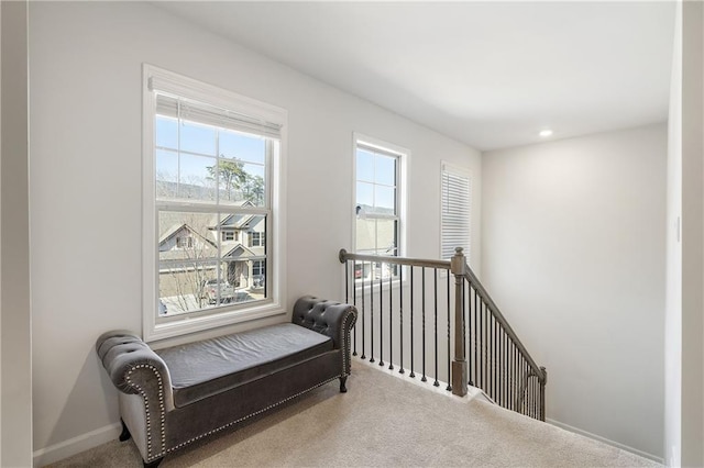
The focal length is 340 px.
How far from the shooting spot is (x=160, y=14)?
6.86ft

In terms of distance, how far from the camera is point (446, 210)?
15.6 ft

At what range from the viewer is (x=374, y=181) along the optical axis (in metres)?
3.77

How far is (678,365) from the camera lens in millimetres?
1619

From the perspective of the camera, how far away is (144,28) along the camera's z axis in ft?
6.68

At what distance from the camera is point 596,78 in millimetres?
2904

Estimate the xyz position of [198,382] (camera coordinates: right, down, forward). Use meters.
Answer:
(-0.75, 0.73, 1.68)

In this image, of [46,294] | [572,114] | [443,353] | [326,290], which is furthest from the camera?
[443,353]

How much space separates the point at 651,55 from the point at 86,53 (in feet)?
12.1

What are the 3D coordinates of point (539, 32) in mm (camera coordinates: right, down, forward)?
(1237, -1332, 2258)

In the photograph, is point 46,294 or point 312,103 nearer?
point 46,294

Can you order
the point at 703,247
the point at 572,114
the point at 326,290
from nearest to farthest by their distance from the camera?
the point at 703,247, the point at 326,290, the point at 572,114

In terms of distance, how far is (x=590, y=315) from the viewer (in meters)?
4.51

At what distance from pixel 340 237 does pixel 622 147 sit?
380cm

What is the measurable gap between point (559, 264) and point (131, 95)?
5.18 m

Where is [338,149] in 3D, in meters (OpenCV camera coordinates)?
(-0.13, -0.79, 3.21)

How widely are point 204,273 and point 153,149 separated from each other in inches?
34.4

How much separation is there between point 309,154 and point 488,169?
3.63 meters

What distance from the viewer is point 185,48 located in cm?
221

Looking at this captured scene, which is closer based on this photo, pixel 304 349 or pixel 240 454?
pixel 240 454

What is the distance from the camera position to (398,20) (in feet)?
7.09

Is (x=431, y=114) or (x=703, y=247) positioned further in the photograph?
(x=431, y=114)

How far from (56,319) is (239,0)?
2014 mm
